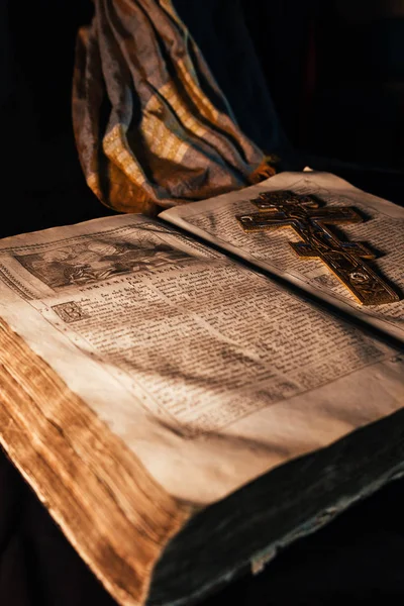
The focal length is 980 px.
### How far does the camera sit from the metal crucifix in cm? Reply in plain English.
The metal crucifix is at a depth of 84.5 cm.

